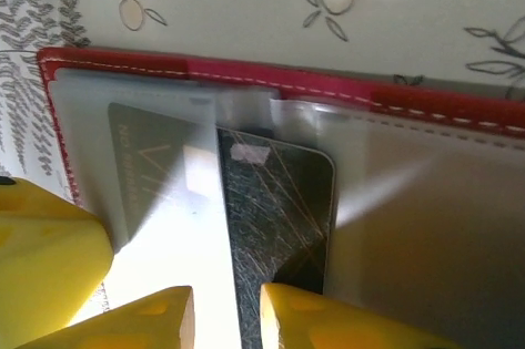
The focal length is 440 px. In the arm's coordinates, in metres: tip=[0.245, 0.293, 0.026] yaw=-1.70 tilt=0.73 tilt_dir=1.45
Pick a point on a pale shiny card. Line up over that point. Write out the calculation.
Pale shiny card: pixel (157, 165)
Spot straight below the gripper: (254, 283)
Offset right in the image ≈ -0.029 m
Offset up in the image ≈ 0.021 m
Image right, in the arm's axes = (cos(yaw), sin(yaw)) = (cos(-1.70), sin(-1.70)) = (-0.129, -0.992)
Image up, in the arm's axes = (-sin(yaw), cos(yaw)) = (0.992, -0.129)
Move = offset right * image right + offset up * image up = -0.029 * (-0.129, -0.992) + 0.021 * (0.992, -0.129) = (0.025, 0.026) m
New position = tip + move = (0.245, 0.293) + (0.025, 0.026) = (0.270, 0.319) m
Length of the move = sqrt(0.025^2 + 0.026^2) = 0.036 m
Lined up to begin with (within 0.02 m)? 0.036 >= 0.02, so no
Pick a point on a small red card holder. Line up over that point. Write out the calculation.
Small red card holder: pixel (343, 89)
Spot straight below the gripper: (254, 283)
Offset right in the image ≈ 0.015 m
Offset up in the image ≈ 0.048 m
Image right, in the arm's axes = (cos(yaw), sin(yaw)) = (cos(-1.70), sin(-1.70)) = (-0.129, -0.992)
Image up, in the arm's axes = (-sin(yaw), cos(yaw)) = (0.992, -0.129)
Move = offset right * image right + offset up * image up = 0.015 * (-0.129, -0.992) + 0.048 * (0.992, -0.129) = (0.046, -0.021) m
New position = tip + move = (0.245, 0.293) + (0.046, -0.021) = (0.291, 0.272) m
Length of the move = sqrt(0.046^2 + (-0.021)^2) = 0.051 m
Lined up to begin with (within 0.02 m)? 0.051 >= 0.02, so no
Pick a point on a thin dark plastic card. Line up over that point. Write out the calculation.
Thin dark plastic card: pixel (282, 191)
Spot straight below the gripper: (254, 283)
Offset right in the image ≈ 0.006 m
Offset up in the image ≈ 0.026 m
Image right, in the arm's axes = (cos(yaw), sin(yaw)) = (cos(-1.70), sin(-1.70)) = (-0.129, -0.992)
Image up, in the arm's axes = (-sin(yaw), cos(yaw)) = (0.992, -0.129)
Move = offset right * image right + offset up * image up = 0.006 * (-0.129, -0.992) + 0.026 * (0.992, -0.129) = (0.025, -0.009) m
New position = tip + move = (0.245, 0.293) + (0.025, -0.009) = (0.270, 0.284) m
Length of the move = sqrt(0.025^2 + (-0.009)^2) = 0.027 m
Lined up to begin with (within 0.02 m)? 0.027 >= 0.02, so no
